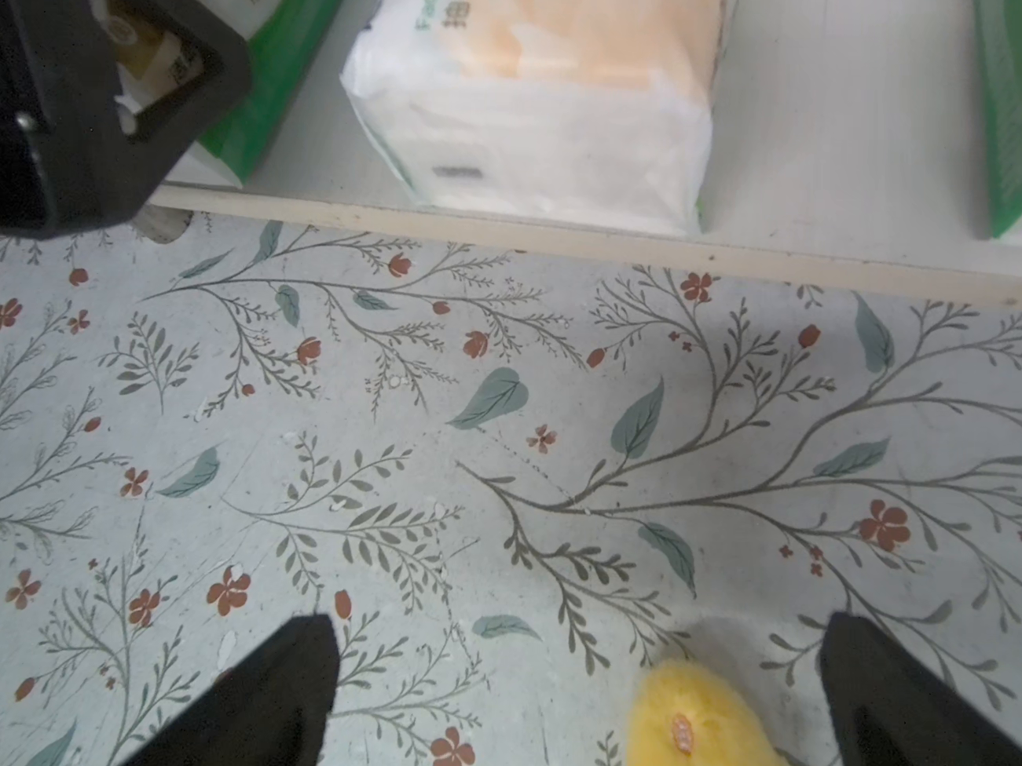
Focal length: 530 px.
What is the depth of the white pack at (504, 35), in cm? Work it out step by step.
Actual span ≈ 8.0 cm
Edge pixels: (372, 18), (716, 63)
Apparent span = sqrt((716 - 372)^2 + (63 - 18)^2) = 347 px
Depth = focal length * actual span / apparent span = 530 * 8.0 / 347 = 12.2 cm
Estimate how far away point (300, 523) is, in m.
0.213
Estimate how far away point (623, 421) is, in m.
0.210
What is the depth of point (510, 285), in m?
0.238
